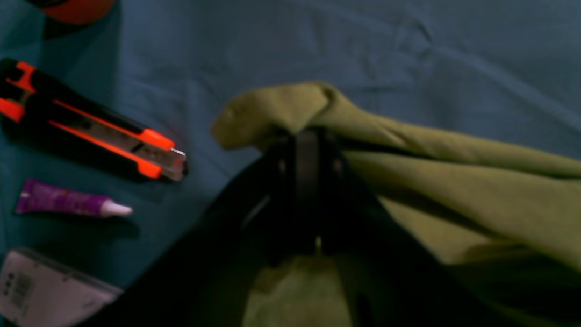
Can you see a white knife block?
no
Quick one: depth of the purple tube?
0.212 m from the camera.
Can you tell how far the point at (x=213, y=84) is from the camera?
About 0.225 m from the camera.
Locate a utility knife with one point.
(x=89, y=128)
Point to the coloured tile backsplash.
I can't spot any coloured tile backsplash.
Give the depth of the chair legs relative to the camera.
I can't spot any chair legs.
